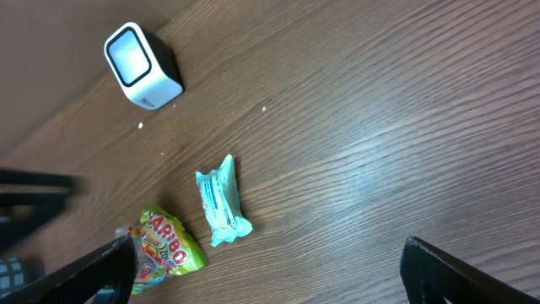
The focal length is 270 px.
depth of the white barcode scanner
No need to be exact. 18 in.
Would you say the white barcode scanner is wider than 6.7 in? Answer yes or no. No.
